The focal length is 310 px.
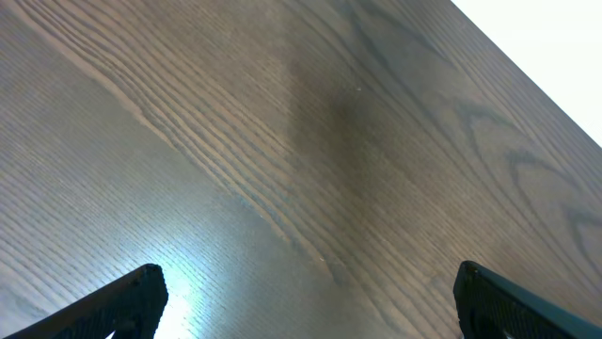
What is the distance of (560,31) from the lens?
0.326 m

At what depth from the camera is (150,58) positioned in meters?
0.317

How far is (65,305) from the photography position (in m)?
0.287

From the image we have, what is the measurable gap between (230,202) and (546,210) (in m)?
0.389

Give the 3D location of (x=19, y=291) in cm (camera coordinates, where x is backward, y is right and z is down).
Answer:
(-28.2, -26.4, 11.3)

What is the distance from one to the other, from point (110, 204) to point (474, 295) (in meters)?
0.322

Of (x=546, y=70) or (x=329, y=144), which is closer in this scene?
(x=329, y=144)

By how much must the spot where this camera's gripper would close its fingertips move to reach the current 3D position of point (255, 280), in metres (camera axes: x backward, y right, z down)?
(-0.223, -0.049, 0.081)

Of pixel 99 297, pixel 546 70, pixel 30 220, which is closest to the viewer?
pixel 99 297

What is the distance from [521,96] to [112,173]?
19.21 inches

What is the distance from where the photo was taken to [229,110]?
32.7 cm

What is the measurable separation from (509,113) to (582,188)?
0.462 feet

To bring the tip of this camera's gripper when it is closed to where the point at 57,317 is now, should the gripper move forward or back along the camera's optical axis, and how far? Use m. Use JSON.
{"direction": "back", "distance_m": 0.034}

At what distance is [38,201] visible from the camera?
0.952 ft

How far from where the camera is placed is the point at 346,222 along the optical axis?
33.9 cm

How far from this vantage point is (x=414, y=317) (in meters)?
0.344

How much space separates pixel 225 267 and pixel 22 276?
7.31 inches

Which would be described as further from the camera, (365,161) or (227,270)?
(365,161)

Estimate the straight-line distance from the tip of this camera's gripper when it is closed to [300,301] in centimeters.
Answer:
25.2

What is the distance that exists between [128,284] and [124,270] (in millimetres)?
266

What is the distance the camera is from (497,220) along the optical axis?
1.212ft

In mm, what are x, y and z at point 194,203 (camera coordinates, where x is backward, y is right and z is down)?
(-314, -112, 35)

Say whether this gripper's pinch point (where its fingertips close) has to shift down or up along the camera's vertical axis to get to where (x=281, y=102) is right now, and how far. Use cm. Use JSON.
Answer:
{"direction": "up", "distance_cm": 10.9}

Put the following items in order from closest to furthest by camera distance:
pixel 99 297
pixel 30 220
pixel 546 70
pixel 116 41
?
pixel 99 297, pixel 30 220, pixel 116 41, pixel 546 70

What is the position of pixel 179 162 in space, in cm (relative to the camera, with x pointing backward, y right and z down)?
(-31.4, -12.7, -0.8)

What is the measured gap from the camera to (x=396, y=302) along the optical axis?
341 millimetres

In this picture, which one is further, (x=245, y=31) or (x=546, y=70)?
(x=546, y=70)
